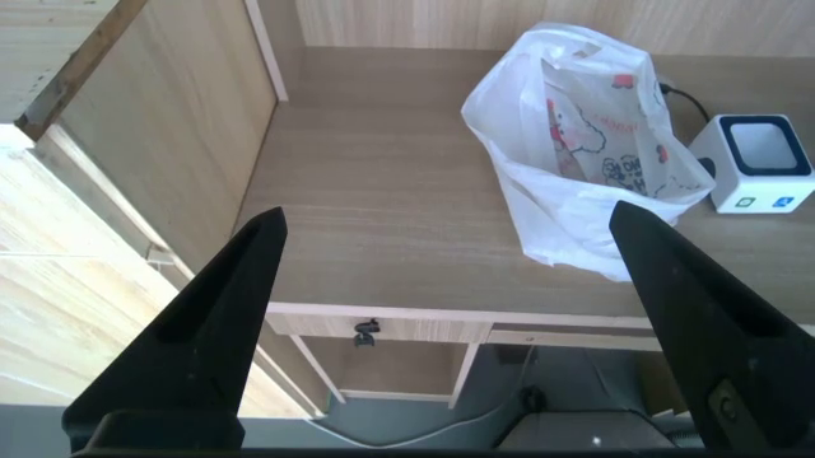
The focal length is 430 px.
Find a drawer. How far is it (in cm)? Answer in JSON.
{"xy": [289, 323], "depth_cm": 52.3}
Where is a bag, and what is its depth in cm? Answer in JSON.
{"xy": [564, 112], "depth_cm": 58.2}
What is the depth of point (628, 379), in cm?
106.1
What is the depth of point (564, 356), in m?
1.098
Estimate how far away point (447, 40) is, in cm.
67.5
